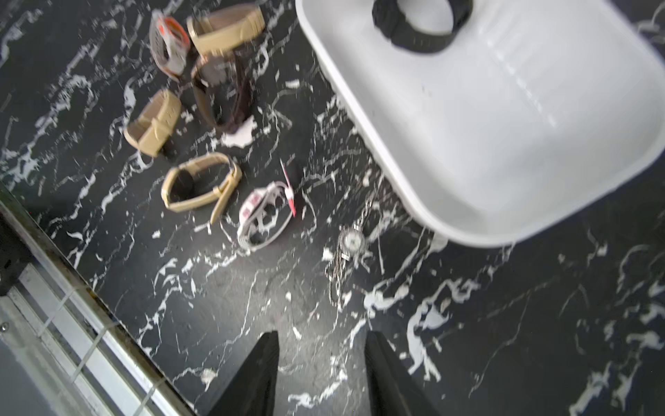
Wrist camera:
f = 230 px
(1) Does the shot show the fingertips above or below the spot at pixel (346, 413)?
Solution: Above.
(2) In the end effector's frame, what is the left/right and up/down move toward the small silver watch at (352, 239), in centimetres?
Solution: 2.5 centimetres to the right and 3.2 centimetres down.
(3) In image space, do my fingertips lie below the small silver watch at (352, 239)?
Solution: Yes.
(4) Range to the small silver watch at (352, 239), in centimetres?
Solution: 21.6 centimetres.
